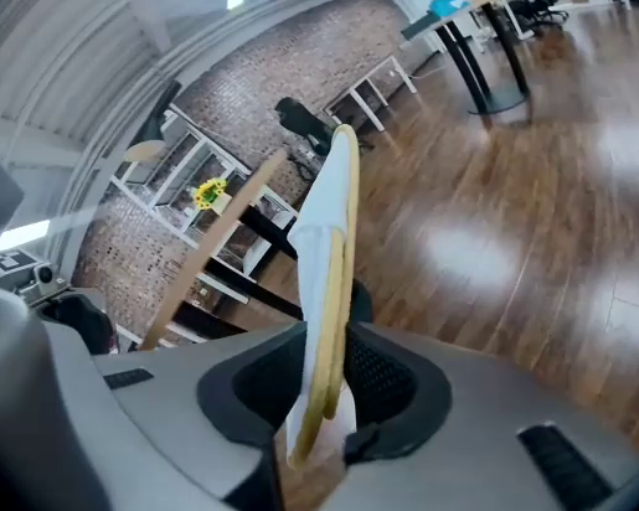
The range from the camera to the flowers seen at (210, 192) is 0.79 m.
The spot at pixel (282, 180) appears at a camera distance of 2.81 m.
The distance from the camera to the spot at pixel (393, 135) is 1.88 m.
A straight line from the flowers seen at (210, 192) to the spot at pixel (233, 247) would be 2.25 m long.
The camera sees the spot at pixel (361, 125) at a depth of 2.92 m.
Comparing the spot at pixel (233, 247) with the spot at pixel (417, 207), the nearer to the camera is the spot at pixel (417, 207).
The straight-line distance between the spot at pixel (393, 135) and the spot at pixel (181, 127) is 2.72 m.
